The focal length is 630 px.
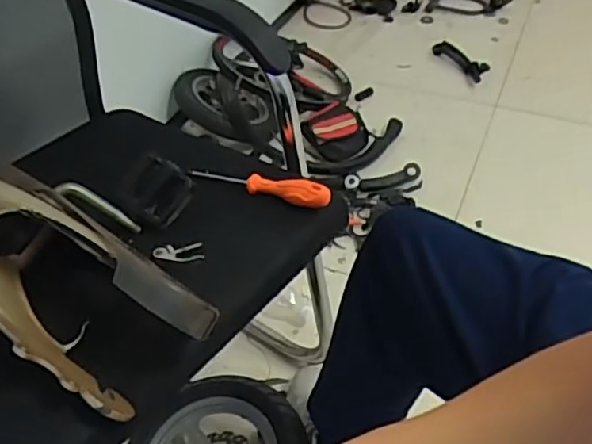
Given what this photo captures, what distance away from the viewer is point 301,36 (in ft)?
6.961

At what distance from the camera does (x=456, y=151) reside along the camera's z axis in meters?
1.631

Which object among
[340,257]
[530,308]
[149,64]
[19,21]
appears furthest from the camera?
[149,64]

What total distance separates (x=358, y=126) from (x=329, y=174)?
0.198 metres

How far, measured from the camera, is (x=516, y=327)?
20.91 inches

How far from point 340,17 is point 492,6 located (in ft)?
1.877

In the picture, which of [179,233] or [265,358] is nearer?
[179,233]

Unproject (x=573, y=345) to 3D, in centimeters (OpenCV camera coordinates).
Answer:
(16.1, 7.1, 36.6)

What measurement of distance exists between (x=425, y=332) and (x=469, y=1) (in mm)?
1994

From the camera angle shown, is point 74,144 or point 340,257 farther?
point 340,257

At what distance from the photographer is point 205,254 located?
71.9 centimetres

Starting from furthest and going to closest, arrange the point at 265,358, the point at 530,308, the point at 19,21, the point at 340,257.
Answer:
the point at 340,257 > the point at 265,358 > the point at 19,21 > the point at 530,308

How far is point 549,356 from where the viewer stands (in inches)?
14.35

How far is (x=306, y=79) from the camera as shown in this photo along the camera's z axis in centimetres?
183.4

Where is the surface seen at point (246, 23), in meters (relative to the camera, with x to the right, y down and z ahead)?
(-0.059, -0.234, 0.744)

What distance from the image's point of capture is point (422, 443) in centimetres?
33.4

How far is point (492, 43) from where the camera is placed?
208.2cm

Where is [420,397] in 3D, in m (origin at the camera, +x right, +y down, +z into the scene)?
(0.150, 0.212, 0.763)

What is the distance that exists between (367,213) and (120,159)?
655 millimetres

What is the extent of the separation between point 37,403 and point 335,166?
3.690 ft

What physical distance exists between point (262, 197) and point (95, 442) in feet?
1.134

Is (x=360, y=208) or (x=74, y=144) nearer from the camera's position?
(x=74, y=144)

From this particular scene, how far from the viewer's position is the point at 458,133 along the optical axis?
1687 mm
